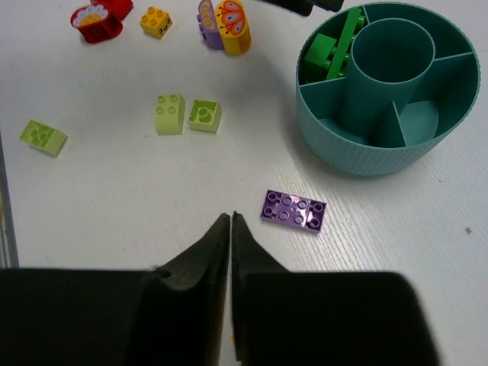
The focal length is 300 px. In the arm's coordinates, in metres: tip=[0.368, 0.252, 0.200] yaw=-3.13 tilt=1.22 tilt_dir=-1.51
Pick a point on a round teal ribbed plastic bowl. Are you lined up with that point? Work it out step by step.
Round teal ribbed plastic bowl: pixel (406, 88)
Where the gripper would land if lowered vertically: (261, 257)
Error right in the image: about 0.122 m
Error up in the image: about 0.113 m
Image right, in the arm's axes = (cos(yaw), sin(yaw)) = (cos(-3.13), sin(-3.13)) = (-1.000, -0.012)
Image up, in the arm's axes = (-sin(yaw), cos(yaw)) = (0.012, -1.000)
Move = error right * image right + error up * image up = 0.122 * (-1.000, -0.012) + 0.113 * (0.012, -1.000) = (-0.121, -0.114) m
Goal = tip + move = (0.368, 0.252) + (-0.121, -0.114) = (0.247, 0.138) m
Length of the move = sqrt((-0.121)^2 + (-0.114)^2) = 0.166 m
Lined up (within 0.02 m)? 0.166 >= 0.02, so no
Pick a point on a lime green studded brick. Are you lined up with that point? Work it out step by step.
Lime green studded brick: pixel (41, 136)
Where the gripper would land if lowered vertically: (261, 257)
Error right in the image: about -0.287 m
Error up in the image: about 0.155 m
Image right, in the arm's axes = (cos(yaw), sin(yaw)) = (cos(-3.13), sin(-3.13)) = (-1.000, -0.012)
Image up, in the arm's axes = (-sin(yaw), cos(yaw)) = (0.012, -1.000)
Move = error right * image right + error up * image up = -0.287 * (-1.000, -0.012) + 0.155 * (0.012, -1.000) = (0.289, -0.152) m
Goal = tip + move = (0.368, 0.252) + (0.289, -0.152) = (0.657, 0.100) m
Length of the move = sqrt(0.289^2 + (-0.152)^2) = 0.327 m
Lined up (within 0.02 m)? 0.327 >= 0.02, so no
